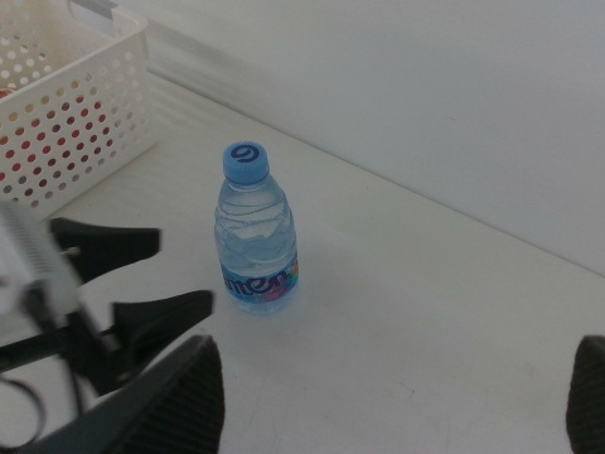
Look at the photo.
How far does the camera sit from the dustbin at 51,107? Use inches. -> Estimated at 20.3 inches.
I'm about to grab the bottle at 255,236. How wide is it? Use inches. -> Something like 2.4 inches.
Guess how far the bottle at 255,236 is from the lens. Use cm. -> Around 43.7 centimetres.
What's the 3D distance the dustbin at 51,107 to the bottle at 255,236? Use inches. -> About 9.5 inches, straight-line.
